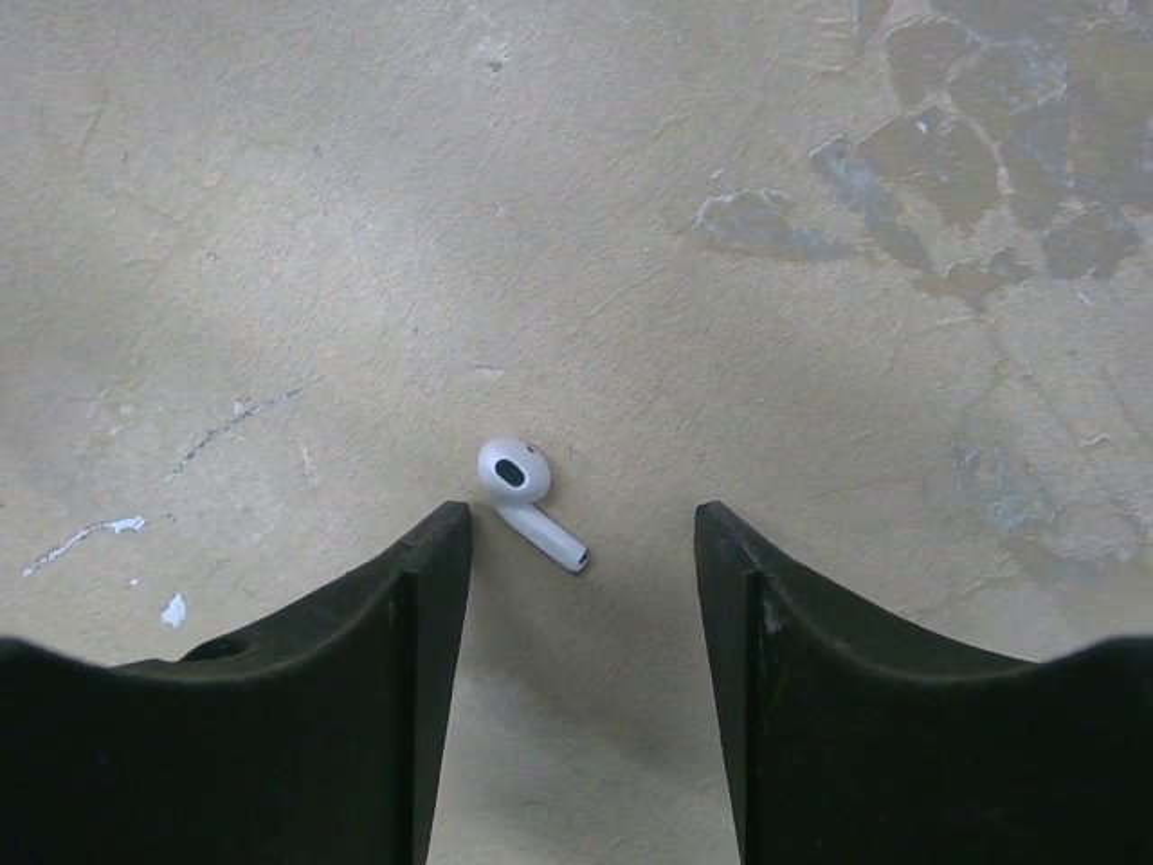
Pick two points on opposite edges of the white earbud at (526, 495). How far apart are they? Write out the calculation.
Actual size ~ 3.0 cm
Opposite edges: (498, 439), (561, 565)
Size in pixels = sqrt((561 - 498)**2 + (565 - 439)**2) = 141 px
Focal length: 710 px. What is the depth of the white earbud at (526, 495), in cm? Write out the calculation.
Depth = focal length * actual size / size in pixels = 710 * 3.0 / 141 = 15.1 cm
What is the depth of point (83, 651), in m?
0.158
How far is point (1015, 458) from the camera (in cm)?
15.2
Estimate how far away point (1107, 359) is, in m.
0.150
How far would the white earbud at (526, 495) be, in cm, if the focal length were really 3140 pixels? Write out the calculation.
Depth = focal length * actual size / size in pixels = 3140 * 3.0 / 141 = 66.8 cm
